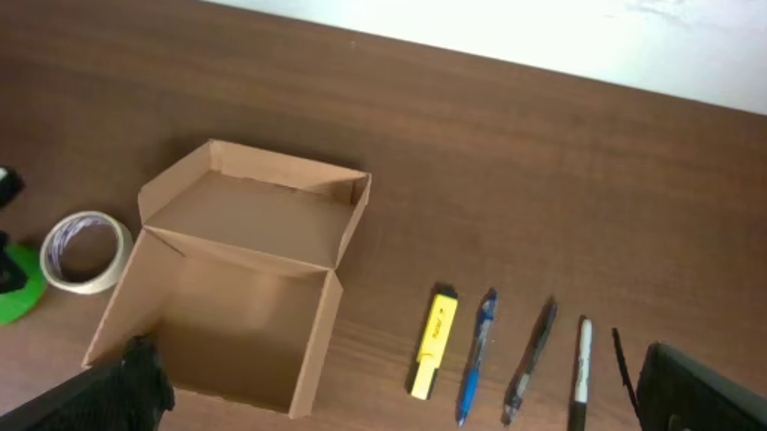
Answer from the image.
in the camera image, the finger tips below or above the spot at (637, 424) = above
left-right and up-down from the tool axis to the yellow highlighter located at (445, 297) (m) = right: 0.044, down: 0.257
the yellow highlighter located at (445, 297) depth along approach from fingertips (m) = 0.364
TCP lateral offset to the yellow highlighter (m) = right: 0.044
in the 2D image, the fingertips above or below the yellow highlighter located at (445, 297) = below
